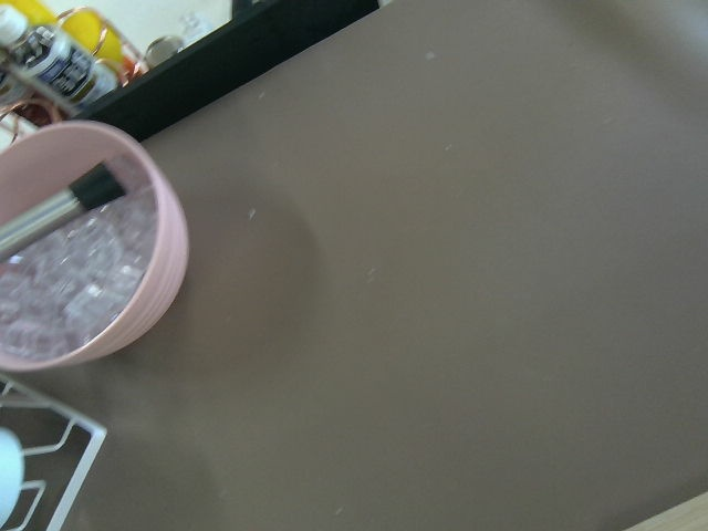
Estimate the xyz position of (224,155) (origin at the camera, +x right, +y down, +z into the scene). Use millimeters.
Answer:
(-115, -100, 456)

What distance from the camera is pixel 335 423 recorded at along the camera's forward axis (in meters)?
0.348

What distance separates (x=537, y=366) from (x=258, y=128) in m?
0.302

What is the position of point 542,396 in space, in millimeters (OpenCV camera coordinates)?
(115, 78, 315)

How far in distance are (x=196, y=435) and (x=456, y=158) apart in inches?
11.04

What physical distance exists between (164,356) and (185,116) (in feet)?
0.745

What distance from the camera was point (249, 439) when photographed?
36.3 centimetres

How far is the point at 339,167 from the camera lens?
0.416 meters

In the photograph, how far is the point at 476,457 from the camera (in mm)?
316

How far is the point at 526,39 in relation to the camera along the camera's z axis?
396 mm

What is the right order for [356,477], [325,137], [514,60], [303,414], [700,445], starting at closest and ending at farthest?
[700,445] → [356,477] → [303,414] → [514,60] → [325,137]

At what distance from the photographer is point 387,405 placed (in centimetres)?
34.1

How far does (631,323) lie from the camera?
0.313 metres

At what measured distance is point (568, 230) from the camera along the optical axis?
13.47 inches

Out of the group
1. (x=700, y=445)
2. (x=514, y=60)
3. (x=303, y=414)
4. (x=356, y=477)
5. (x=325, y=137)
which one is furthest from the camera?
(x=325, y=137)

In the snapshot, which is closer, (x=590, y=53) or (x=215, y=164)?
(x=590, y=53)

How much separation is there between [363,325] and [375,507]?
11.7 centimetres

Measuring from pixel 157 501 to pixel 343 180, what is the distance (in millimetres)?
276

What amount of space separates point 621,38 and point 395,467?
0.341 meters

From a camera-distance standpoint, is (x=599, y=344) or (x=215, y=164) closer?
(x=599, y=344)

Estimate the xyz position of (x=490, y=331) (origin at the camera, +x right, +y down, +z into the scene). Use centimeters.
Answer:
(8.9, 4.1, 33.7)

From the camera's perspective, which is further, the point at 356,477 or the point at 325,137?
the point at 325,137

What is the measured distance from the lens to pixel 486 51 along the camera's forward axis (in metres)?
0.405
